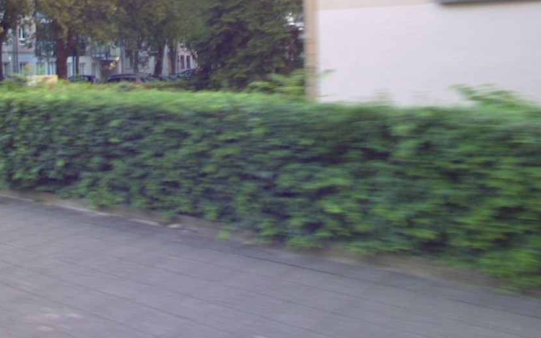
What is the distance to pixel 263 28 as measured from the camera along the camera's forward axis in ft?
79.9

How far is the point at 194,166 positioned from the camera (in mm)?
5685

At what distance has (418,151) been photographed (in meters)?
4.72

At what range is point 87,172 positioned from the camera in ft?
21.4

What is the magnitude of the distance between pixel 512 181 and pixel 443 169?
42cm

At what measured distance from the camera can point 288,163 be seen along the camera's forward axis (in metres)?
5.21

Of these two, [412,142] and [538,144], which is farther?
[412,142]

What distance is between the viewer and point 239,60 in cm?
2509

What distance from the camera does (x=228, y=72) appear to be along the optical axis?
25.2 meters

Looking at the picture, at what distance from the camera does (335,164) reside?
513 centimetres

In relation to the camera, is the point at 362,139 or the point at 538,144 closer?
the point at 538,144

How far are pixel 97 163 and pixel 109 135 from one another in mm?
479

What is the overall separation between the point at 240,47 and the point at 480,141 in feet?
71.7

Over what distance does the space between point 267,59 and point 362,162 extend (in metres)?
19.8

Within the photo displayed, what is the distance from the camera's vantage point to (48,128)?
6675mm

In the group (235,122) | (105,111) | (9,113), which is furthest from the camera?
(9,113)

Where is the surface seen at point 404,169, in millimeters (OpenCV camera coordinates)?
(906, -16, 4895)

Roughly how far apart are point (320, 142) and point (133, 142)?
6.30 ft

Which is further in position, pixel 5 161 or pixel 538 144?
pixel 5 161

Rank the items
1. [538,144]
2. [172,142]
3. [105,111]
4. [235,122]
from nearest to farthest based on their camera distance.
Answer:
[538,144] < [235,122] < [172,142] < [105,111]

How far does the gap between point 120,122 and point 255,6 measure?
19.5 meters

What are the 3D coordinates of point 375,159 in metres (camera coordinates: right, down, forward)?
(0.76, -0.08, 5.18)

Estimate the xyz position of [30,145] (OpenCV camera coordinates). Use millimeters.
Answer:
(-2637, -215, 6851)
